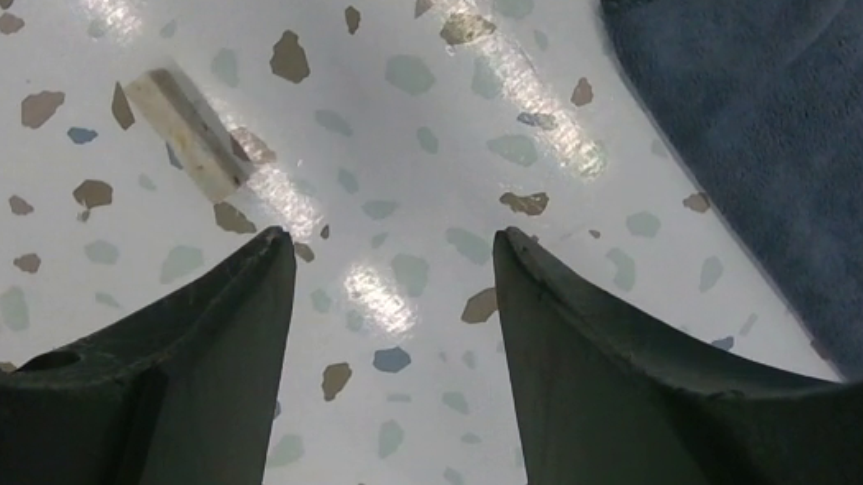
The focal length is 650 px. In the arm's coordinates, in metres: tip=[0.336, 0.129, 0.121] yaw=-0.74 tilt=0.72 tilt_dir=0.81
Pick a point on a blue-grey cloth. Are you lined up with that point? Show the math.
Blue-grey cloth: pixel (758, 22)
Spot straight below the gripper: (389, 162)
Error right in the image ≈ 0.137 m
Error up in the image ≈ 0.055 m
Image right, in the arm's axes = (cos(yaw), sin(yaw)) = (cos(-0.74), sin(-0.74)) = (0.738, -0.674)
Image up, in the arm's axes = (-sin(yaw), cos(yaw)) = (0.674, 0.738)
Move = error right × image right + error up × image up = 0.137 × (0.738, -0.674) + 0.055 × (0.674, 0.738) = (0.138, -0.052) m
Target = tip + move = (0.336, 0.129) + (0.138, -0.052) = (0.474, 0.077) m
Distance to move = √(0.138² + (-0.052)²) = 0.147 m
Lined up (within 0.02 m)? 0.147 ≥ 0.02, so no
